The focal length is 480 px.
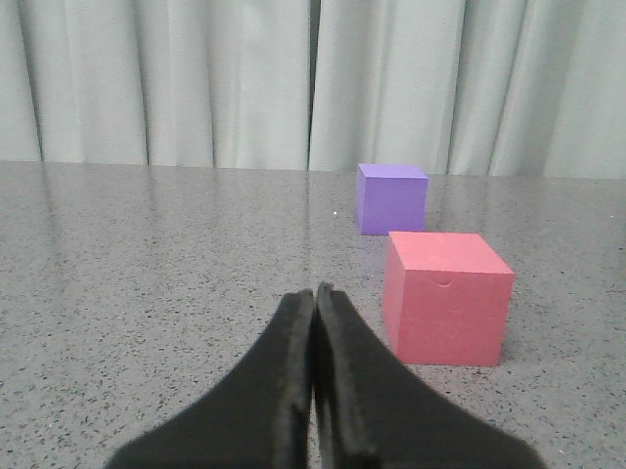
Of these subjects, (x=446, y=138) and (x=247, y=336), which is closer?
(x=247, y=336)

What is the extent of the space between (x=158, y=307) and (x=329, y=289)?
0.238m

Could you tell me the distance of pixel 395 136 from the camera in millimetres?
719

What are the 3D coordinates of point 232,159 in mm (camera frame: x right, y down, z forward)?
(-125, -81, 735)

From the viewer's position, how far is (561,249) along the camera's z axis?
0.456 m

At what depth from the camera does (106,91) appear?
684mm

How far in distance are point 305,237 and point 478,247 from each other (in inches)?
7.94

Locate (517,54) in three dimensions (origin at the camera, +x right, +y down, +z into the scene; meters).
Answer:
(0.288, -0.224, 0.683)

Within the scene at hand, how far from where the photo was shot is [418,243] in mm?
295

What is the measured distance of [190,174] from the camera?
2.241 feet

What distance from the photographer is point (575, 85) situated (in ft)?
2.312

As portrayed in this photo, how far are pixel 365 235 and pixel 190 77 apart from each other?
0.379m

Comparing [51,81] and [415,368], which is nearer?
[415,368]

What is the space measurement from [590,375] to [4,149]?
30.40 inches

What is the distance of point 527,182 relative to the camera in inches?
27.69

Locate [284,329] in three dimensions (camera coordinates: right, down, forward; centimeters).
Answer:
(-0.6, 2.4, 9.7)

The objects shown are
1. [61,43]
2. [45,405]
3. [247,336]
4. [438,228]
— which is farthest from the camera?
[61,43]

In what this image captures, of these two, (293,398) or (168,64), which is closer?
(293,398)

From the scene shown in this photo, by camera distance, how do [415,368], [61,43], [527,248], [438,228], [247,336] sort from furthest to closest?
[61,43] > [438,228] > [527,248] > [247,336] > [415,368]

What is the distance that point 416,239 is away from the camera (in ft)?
0.985

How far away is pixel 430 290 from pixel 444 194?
38.3 centimetres

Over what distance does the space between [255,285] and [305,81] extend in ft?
1.347

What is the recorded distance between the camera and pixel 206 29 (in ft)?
2.211
